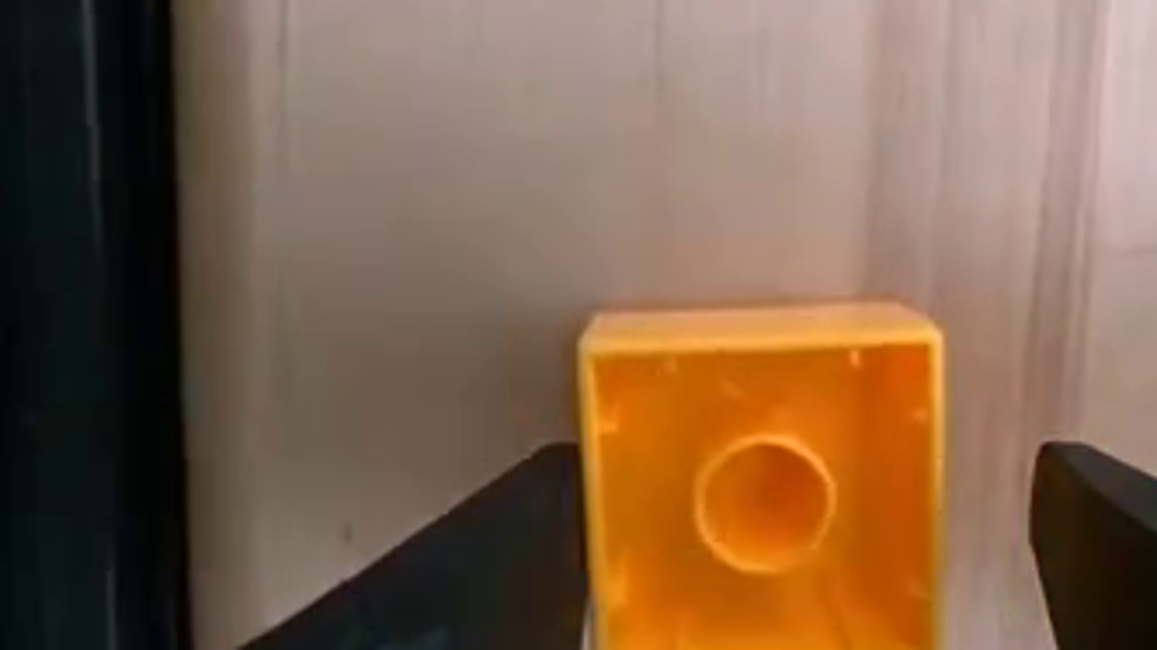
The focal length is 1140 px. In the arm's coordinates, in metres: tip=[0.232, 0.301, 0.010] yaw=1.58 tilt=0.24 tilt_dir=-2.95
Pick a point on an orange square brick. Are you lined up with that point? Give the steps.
Orange square brick: pixel (769, 491)
Spot straight below the gripper: (829, 500)
Error right in the picture ~ -0.006 m
Error up in the picture ~ 0.003 m
Picture right, in the arm's axes = (cos(yaw), sin(yaw)) = (cos(1.58), sin(1.58)) = (-0.009, 1.000)
Picture up, in the arm's axes = (-sin(yaw), cos(yaw)) = (-1.000, -0.009)
Move = error right * picture right + error up * picture up = -0.006 * (-0.009, 1.000) + 0.003 * (-1.000, -0.009) = (-0.003, -0.006) m
Goal = tip + move = (0.232, 0.301) + (-0.003, -0.006) = (0.229, 0.295) m
Distance to move = sqrt((-0.003)**2 + (-0.006)**2) = 0.007 m
Lined up (within 0.02 m)? 0.007 < 0.02, so yes
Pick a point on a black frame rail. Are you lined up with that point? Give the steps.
Black frame rail: pixel (29, 203)
Spot straight below the gripper: (829, 500)
Error right in the picture ~ -0.083 m
Error up in the picture ~ 0.028 m
Picture right, in the arm's axes = (cos(yaw), sin(yaw)) = (cos(1.58), sin(1.58)) = (-0.009, 1.000)
Picture up, in the arm's axes = (-sin(yaw), cos(yaw)) = (-1.000, -0.009)
Move = error right * picture right + error up * picture up = -0.083 * (-0.009, 1.000) + 0.028 * (-1.000, -0.009) = (-0.027, -0.083) m
Goal = tip + move = (0.232, 0.301) + (-0.027, -0.083) = (0.205, 0.218) m
Distance to move = sqrt((-0.027)**2 + (-0.083)**2) = 0.087 m
Lined up (within 0.02 m)? 0.087 >= 0.02, so no
